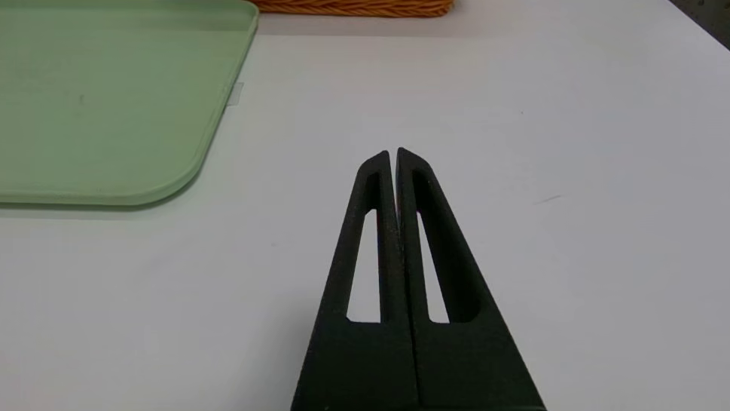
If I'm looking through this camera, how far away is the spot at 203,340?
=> roughly 8.1 in
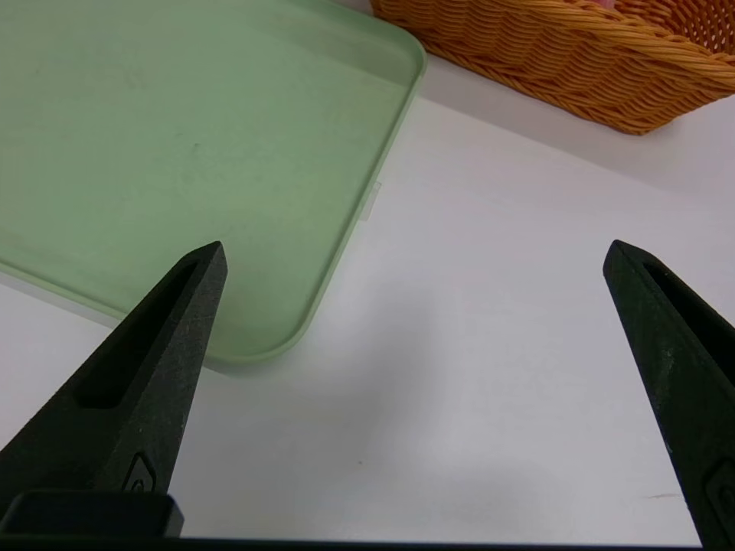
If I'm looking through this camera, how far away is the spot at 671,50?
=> roughly 10.7 in
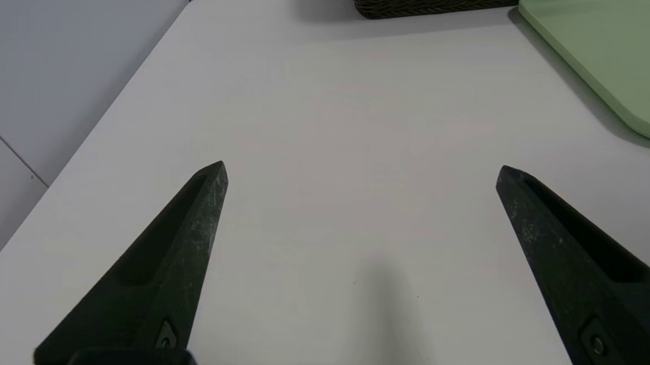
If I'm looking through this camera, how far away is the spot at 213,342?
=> roughly 7.0 in
